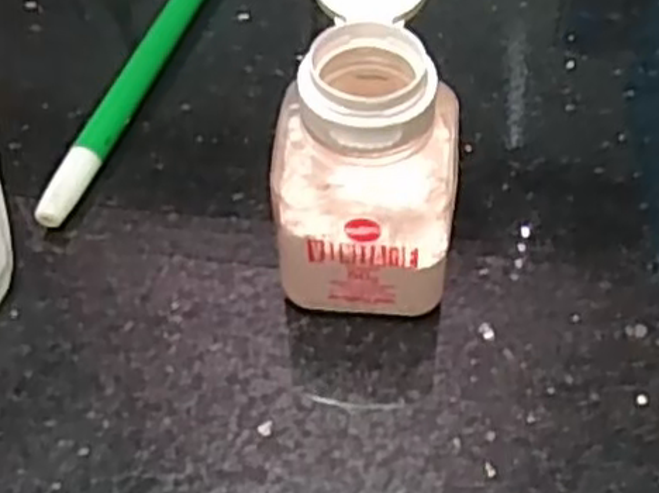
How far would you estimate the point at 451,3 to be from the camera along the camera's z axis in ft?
1.005

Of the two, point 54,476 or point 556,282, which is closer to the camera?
point 54,476

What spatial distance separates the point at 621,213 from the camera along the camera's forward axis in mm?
255

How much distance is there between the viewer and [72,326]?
23.8 centimetres

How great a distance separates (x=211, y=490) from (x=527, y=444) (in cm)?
7.2

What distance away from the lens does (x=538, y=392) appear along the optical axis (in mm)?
223

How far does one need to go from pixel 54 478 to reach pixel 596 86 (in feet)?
0.615

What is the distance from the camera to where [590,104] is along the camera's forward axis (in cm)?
27.8

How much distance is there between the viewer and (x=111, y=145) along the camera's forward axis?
0.874ft

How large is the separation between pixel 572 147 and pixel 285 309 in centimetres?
9.8

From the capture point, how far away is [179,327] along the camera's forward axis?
0.776ft

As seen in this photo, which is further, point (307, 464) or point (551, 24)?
point (551, 24)

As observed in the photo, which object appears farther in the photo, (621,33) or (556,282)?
(621,33)

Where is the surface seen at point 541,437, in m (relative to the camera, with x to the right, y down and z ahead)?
(0.049, 0.044, 0.217)

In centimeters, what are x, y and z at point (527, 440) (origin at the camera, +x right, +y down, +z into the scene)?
(4.6, 4.5, 21.6)

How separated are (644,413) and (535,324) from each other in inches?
1.32

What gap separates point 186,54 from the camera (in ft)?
0.983

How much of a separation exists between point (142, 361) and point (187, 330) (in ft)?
0.043

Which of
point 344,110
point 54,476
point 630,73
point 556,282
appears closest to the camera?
point 344,110

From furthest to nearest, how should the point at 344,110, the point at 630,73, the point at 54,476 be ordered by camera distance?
1. the point at 630,73
2. the point at 54,476
3. the point at 344,110

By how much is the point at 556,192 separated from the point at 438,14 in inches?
3.14

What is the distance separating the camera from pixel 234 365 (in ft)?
0.755

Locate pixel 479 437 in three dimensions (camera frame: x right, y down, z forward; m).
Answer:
(0.035, 0.044, 0.217)
